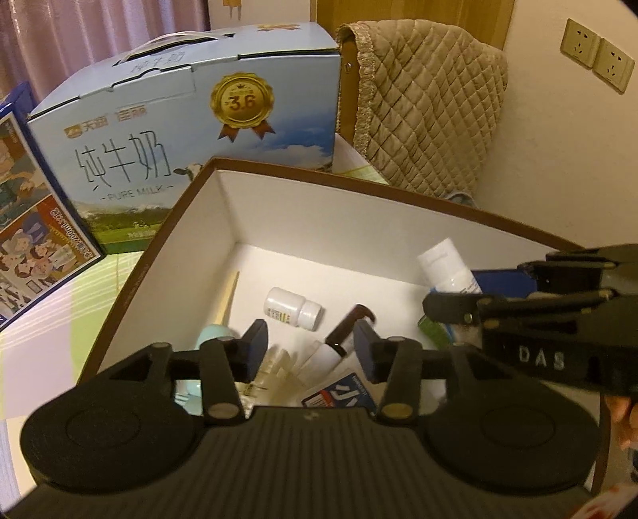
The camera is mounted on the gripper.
- Can you estimate how far the quilted tan cover at (423, 108) is from the brown-rimmed white box at (223, 224) (cm)? Roughly is fine. Write numbers in words.
- Thirty-seven centimetres
- Tell me the distance from the viewpoint to the blue milk carton box at (180, 132). I need it in cm. Roughly is fine. Write numbers in words.
- Twenty centimetres
- Which is further off, the small white pill bottle at (291, 308) or the spot at (356, 85)?
- The spot at (356, 85)
- farther from camera: the quilted tan cover at (423, 108) than the brown-rimmed white box at (223, 224)?
- Yep
